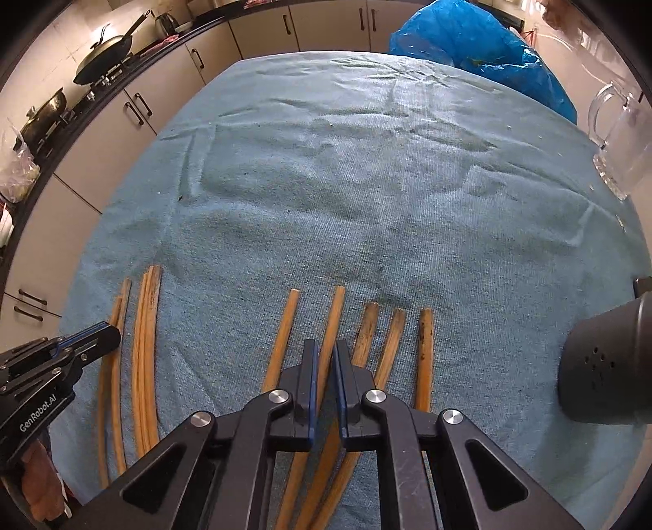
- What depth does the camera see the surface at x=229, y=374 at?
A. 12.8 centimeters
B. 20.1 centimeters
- A
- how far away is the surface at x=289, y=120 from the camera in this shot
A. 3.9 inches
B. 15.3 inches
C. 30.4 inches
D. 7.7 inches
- D
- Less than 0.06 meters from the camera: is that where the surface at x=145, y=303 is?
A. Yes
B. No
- B
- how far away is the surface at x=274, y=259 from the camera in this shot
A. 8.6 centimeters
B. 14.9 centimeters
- B
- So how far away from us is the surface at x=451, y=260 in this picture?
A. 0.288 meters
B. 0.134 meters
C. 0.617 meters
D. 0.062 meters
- B
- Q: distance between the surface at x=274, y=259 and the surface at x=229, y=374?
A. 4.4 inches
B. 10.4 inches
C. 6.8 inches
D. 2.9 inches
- D
